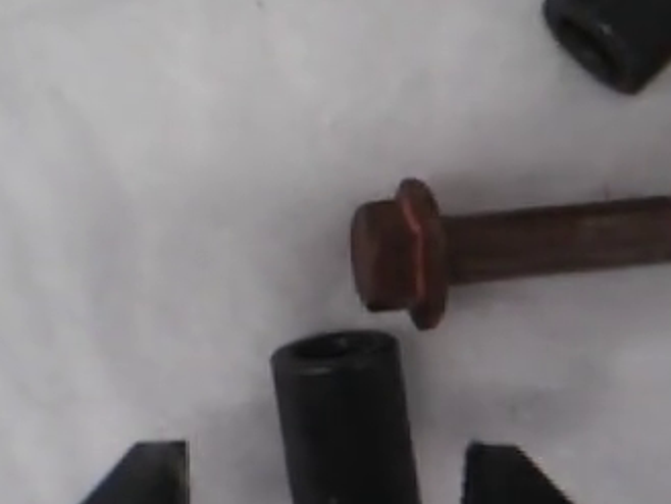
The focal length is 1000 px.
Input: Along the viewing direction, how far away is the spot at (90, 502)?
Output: 9.9 cm
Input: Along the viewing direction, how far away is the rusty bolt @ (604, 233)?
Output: 13.0 cm
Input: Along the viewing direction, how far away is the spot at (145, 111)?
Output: 13.7 cm
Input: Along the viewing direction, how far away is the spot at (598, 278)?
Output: 14.9 cm
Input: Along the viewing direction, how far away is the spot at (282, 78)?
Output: 13.9 cm
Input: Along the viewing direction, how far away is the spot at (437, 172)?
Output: 14.3 cm
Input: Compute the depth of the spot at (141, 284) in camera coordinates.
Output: 14.0 cm
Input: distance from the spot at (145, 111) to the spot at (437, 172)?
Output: 4.2 cm
